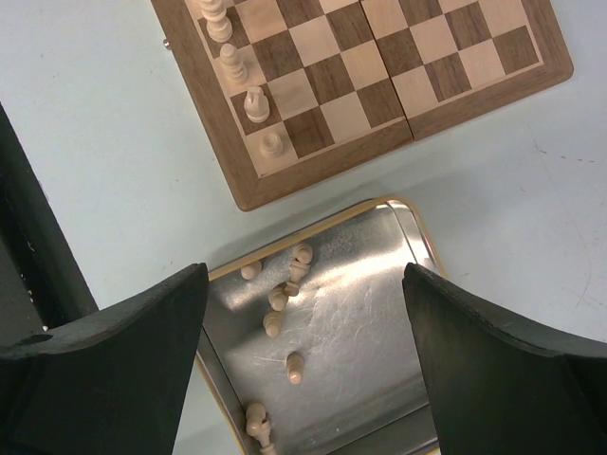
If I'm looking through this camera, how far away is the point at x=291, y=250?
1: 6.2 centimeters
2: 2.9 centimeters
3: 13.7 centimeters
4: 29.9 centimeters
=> 4
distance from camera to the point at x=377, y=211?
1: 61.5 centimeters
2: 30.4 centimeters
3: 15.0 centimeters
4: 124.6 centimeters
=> 2
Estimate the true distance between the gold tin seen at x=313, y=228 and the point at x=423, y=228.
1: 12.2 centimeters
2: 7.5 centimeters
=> 2
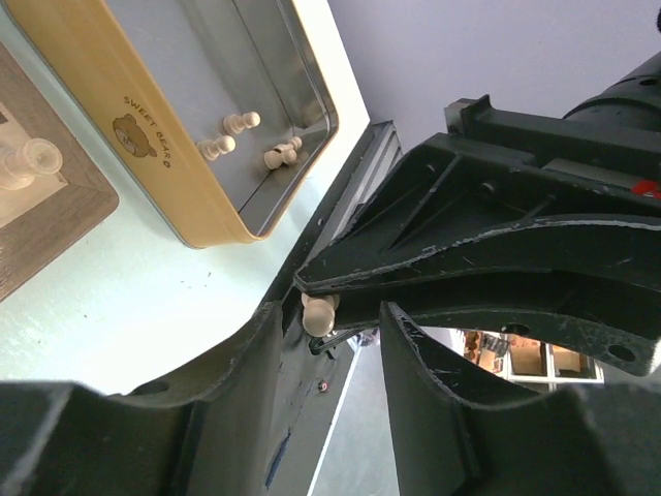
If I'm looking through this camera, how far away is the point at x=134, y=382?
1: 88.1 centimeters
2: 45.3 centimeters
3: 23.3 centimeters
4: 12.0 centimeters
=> 3
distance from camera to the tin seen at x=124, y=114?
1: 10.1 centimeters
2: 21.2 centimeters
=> 2
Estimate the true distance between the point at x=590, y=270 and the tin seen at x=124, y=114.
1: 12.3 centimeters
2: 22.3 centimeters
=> 2
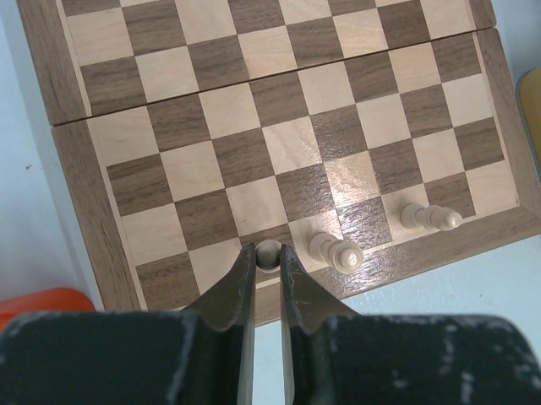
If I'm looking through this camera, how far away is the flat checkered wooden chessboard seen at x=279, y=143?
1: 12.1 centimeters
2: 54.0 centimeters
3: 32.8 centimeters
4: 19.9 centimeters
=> 4
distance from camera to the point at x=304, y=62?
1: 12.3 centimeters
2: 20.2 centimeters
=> 2
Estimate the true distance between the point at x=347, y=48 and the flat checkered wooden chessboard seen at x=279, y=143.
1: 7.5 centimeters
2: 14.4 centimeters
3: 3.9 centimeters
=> 1
